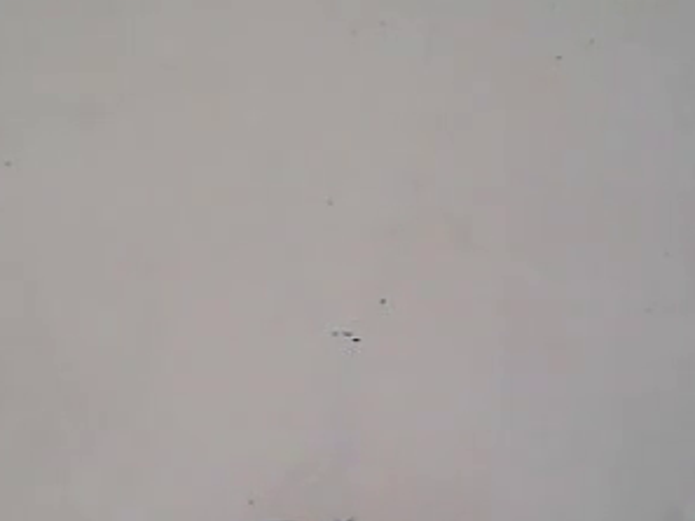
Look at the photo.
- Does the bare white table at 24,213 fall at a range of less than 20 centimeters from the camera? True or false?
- false
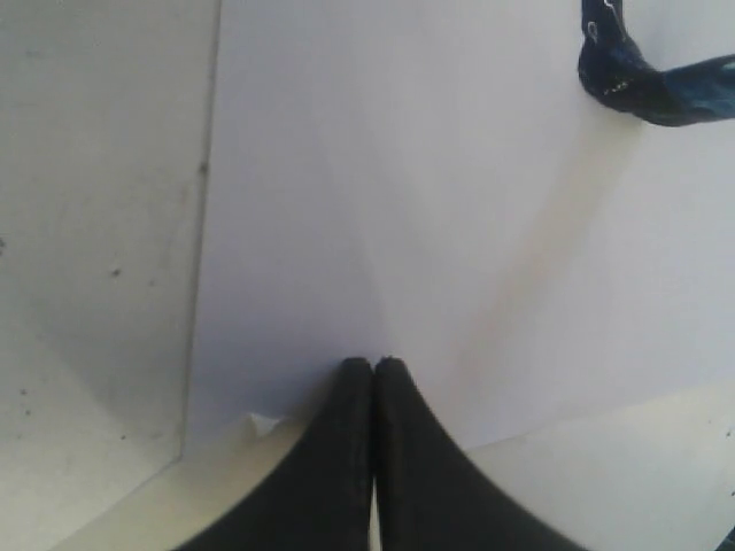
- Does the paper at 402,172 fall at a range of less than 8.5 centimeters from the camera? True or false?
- false
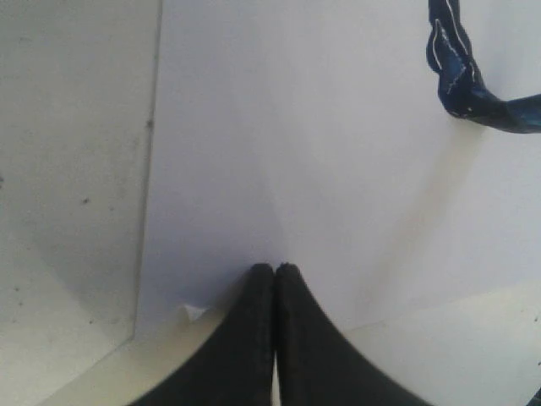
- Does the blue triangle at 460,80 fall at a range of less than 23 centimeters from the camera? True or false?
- true
